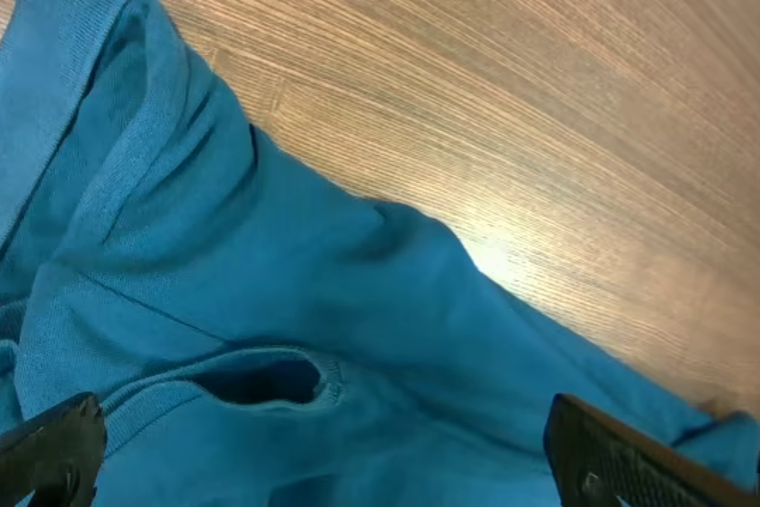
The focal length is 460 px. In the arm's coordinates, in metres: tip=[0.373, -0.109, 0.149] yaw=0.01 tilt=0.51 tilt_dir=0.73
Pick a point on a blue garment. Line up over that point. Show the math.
Blue garment: pixel (128, 261)
Going straight down, the gripper lands at: (220, 293)
Error right in the image ≈ -0.039 m
Error up in the image ≈ 0.016 m
Image right, in the arm's axes = (cos(yaw), sin(yaw)) = (cos(0.01), sin(0.01)) = (1.000, 0.010)
Image up, in the arm's axes = (-sin(yaw), cos(yaw)) = (-0.010, 1.000)
Move = error right × image right + error up × image up = -0.039 × (1.000, 0.010) + 0.016 × (-0.010, 1.000) = (-0.039, 0.016) m
New position = tip + move = (0.373, -0.109) + (-0.039, 0.016) = (0.334, -0.093) m
Length of the move = √((-0.039)² + 0.016²) = 0.042 m
Lined up already (within 0.02 m)? 0.042 ≥ 0.02, so no
